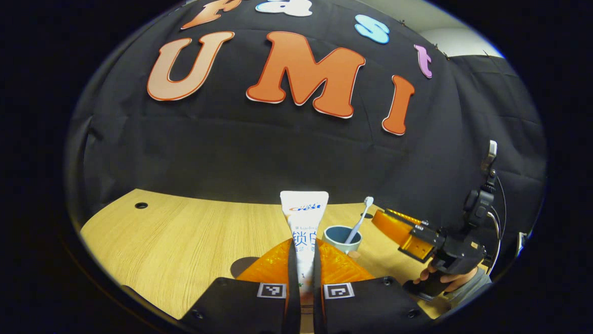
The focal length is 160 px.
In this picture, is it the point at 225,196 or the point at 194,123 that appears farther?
the point at 225,196

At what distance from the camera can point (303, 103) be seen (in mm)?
480

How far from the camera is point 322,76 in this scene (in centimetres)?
45.5

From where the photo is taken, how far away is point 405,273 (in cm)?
25.2

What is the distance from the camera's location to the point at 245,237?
0.38 metres

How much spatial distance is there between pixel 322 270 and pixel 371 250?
0.40 meters

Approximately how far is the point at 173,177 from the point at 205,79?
0.39m

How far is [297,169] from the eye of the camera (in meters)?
0.56

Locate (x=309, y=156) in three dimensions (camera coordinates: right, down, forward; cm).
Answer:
(4.5, -4.2, 55.4)

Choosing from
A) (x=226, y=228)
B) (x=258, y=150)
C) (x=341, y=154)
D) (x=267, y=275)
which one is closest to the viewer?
(x=267, y=275)

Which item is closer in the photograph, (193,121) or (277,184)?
(193,121)

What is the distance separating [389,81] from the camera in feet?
1.68

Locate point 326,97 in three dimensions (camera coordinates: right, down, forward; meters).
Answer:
(0.098, -0.263, 0.490)

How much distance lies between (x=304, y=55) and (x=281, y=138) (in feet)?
1.08

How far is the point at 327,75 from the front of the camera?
1.496 ft

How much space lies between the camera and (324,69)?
1.466 ft

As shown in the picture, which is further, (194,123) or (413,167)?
(413,167)

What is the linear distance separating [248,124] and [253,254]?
41.1 centimetres

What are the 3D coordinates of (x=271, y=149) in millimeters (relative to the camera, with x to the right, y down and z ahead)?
(-80, -63, 515)

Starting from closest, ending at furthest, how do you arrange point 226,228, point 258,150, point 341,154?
point 226,228 < point 258,150 < point 341,154

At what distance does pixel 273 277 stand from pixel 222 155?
18.91 inches

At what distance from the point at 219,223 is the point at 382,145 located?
0.69 meters

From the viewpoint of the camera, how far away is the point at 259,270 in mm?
77
